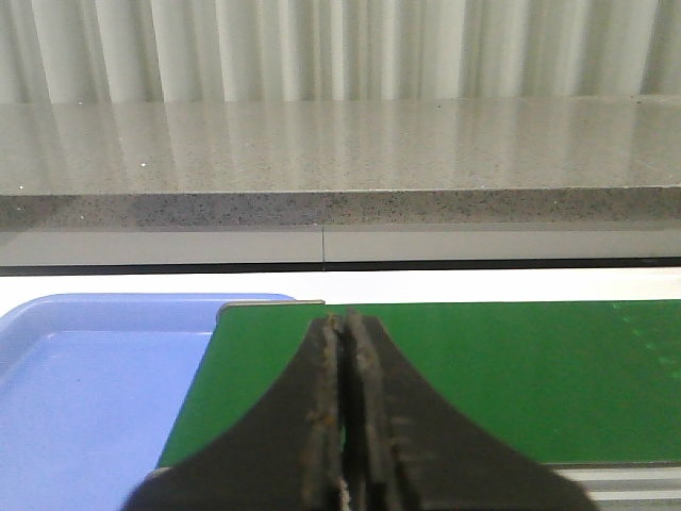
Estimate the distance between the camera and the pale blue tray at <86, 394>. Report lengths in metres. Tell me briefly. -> About 0.389 metres.
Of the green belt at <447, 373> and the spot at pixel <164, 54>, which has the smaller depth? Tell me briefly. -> That's the green belt at <447, 373>.
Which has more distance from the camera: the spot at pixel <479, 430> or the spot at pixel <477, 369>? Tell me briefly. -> Farther: the spot at pixel <477, 369>
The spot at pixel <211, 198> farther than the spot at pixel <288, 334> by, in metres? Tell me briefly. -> By about 0.189 metres.
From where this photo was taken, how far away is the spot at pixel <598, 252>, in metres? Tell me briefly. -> Roughly 0.560 metres from the viewpoint.
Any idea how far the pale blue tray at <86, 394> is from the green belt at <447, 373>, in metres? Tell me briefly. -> Approximately 0.264 metres.
